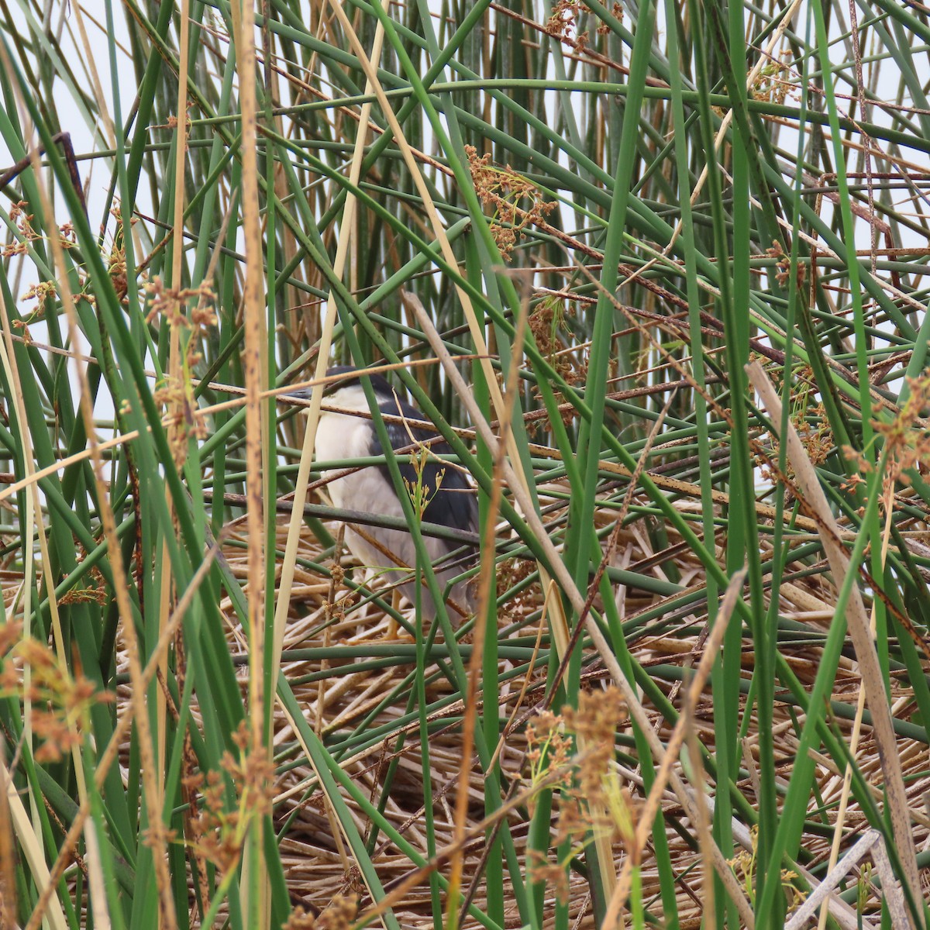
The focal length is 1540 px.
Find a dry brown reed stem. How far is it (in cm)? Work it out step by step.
Location: (319, 366)
Endpoints: (277, 664), (380, 22)
Size in the image = sqrt((380 - 277)^2 + (664 - 22)^2) = 650 px
Physical size: about 93.0 cm
Depth = focal length * physical size / size in the image = 1540 * 93.0 / 650 = 220.3 cm
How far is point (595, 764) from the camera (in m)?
1.46
